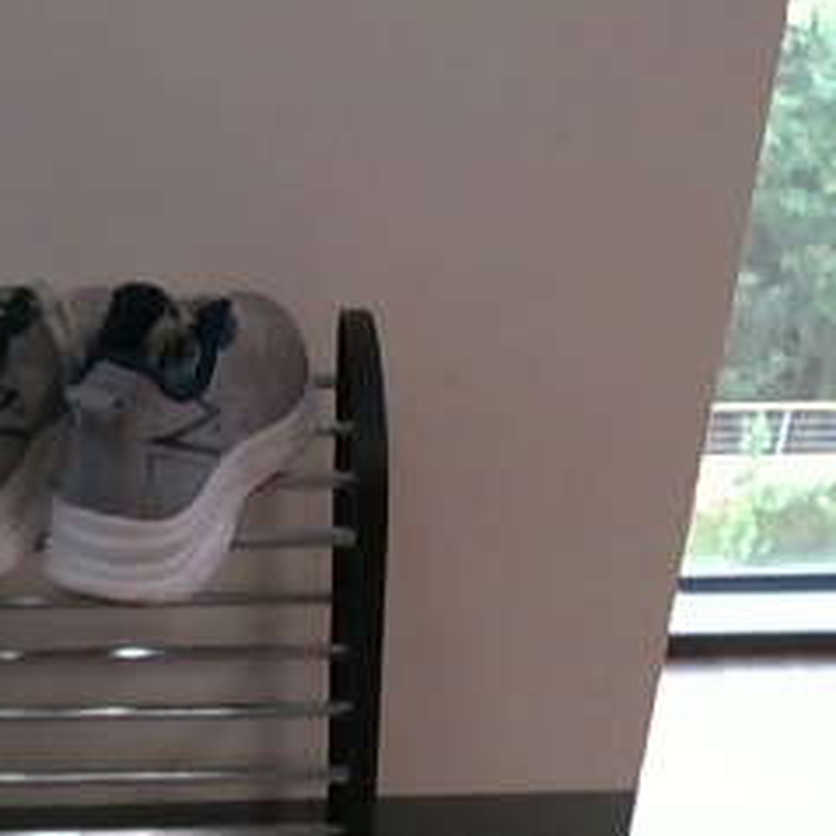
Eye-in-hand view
the sneaker at column 190, row 397 span across (mm):
113
